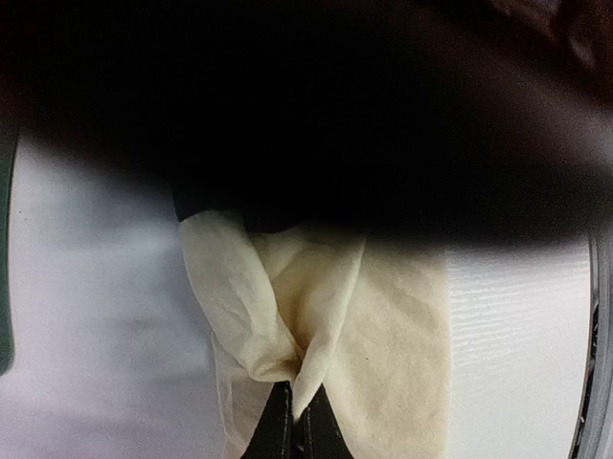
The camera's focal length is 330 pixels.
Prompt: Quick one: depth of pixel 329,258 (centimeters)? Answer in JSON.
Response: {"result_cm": 13.0}

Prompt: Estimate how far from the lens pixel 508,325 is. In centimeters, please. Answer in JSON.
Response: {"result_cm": 13.1}

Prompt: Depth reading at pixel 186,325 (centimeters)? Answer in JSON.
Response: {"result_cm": 13.4}

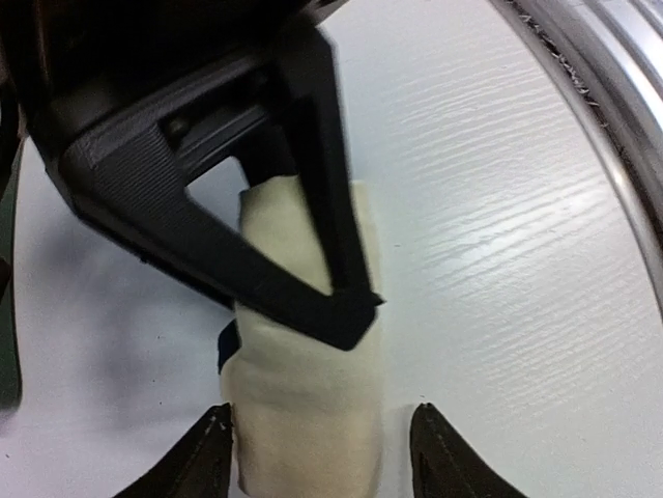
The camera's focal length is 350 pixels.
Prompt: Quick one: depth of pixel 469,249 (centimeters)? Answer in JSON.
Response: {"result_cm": 11.1}

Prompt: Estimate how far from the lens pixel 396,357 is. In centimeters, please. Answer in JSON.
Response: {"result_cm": 11.0}

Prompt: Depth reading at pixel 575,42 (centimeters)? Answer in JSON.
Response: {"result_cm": 10.7}

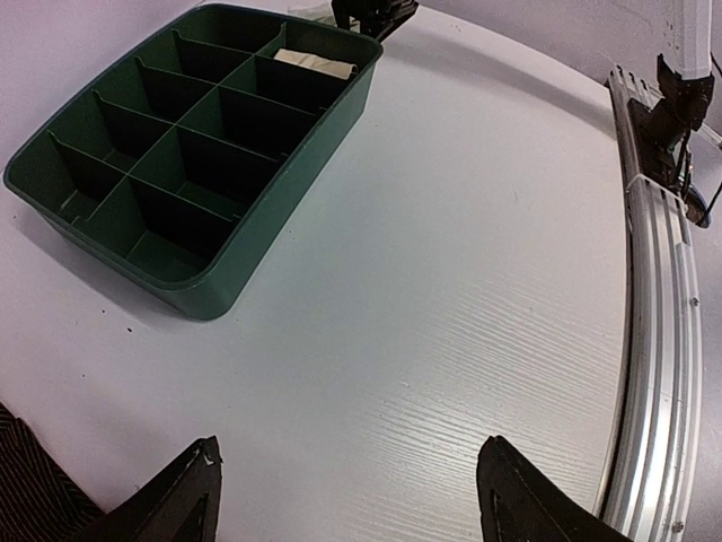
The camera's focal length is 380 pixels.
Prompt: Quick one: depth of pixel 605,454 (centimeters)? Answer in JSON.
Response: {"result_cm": 24.8}

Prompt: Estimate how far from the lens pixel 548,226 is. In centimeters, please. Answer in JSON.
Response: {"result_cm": 35.3}

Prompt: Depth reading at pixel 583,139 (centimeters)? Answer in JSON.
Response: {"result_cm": 43.5}

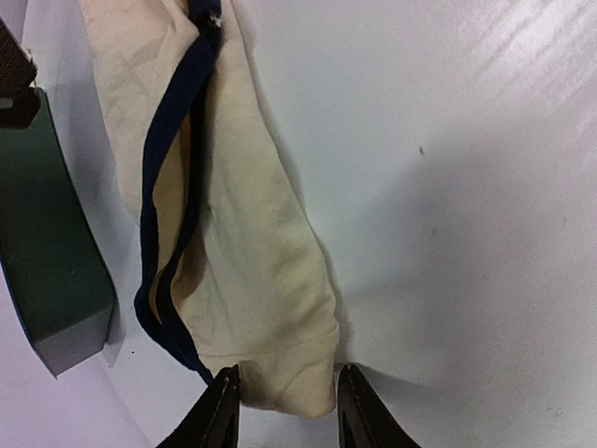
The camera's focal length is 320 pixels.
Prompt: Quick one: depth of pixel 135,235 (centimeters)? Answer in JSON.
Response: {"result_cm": 17.1}

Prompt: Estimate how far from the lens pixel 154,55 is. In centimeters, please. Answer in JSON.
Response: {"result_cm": 8.7}

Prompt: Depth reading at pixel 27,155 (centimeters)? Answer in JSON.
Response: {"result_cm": 22.5}

